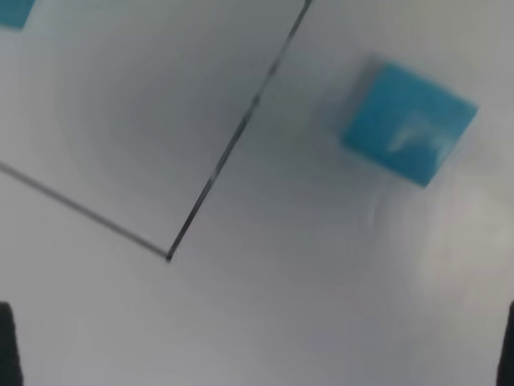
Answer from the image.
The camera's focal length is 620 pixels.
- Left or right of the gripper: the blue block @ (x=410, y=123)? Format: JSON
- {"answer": "right"}
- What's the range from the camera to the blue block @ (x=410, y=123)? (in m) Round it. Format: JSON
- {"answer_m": 0.25}
